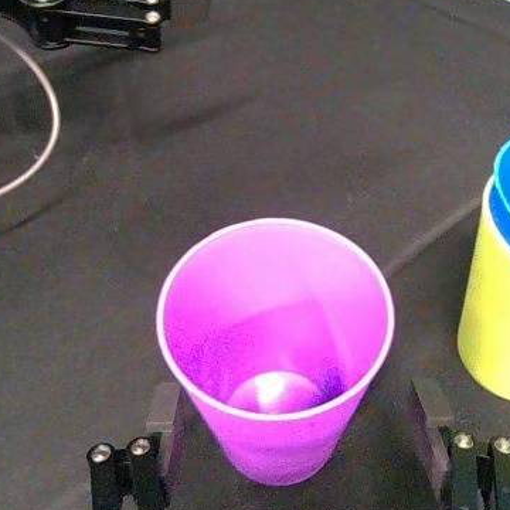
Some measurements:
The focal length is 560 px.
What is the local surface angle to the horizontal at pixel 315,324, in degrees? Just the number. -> 85
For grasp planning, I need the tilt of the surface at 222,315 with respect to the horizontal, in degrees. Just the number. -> 83
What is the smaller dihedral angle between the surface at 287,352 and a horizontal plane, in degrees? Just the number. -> 83
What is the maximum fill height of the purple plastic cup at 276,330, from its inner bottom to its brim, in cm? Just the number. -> 8
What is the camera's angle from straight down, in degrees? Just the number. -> 39
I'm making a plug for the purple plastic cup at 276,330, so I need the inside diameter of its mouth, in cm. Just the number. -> 6
